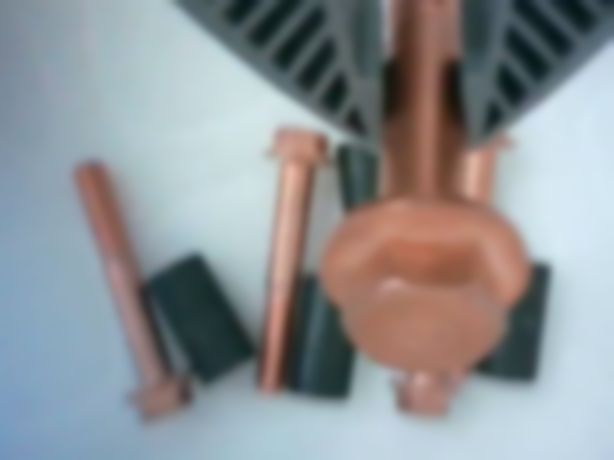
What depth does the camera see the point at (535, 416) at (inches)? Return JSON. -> {"result_in": 10.9}
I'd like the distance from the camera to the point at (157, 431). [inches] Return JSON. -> {"result_in": 11.2}
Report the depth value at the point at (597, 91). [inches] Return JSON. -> {"result_in": 10.3}
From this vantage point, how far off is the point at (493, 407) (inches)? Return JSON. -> {"result_in": 10.9}
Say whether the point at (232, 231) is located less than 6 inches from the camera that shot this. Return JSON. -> {"result": false}
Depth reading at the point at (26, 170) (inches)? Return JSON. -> {"result_in": 10.8}
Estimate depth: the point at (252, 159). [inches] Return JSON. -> {"result_in": 10.7}
